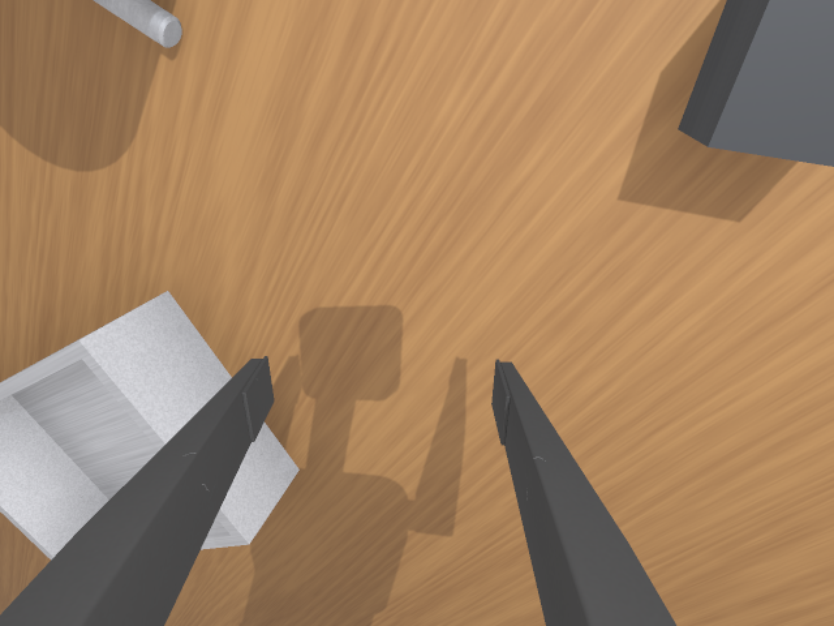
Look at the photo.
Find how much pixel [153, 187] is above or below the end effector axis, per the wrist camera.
3.9 centimetres up

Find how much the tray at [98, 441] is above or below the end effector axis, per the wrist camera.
12.8 centimetres down

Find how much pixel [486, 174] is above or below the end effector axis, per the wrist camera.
5.0 centimetres up

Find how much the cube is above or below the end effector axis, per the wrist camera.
7.5 centimetres up

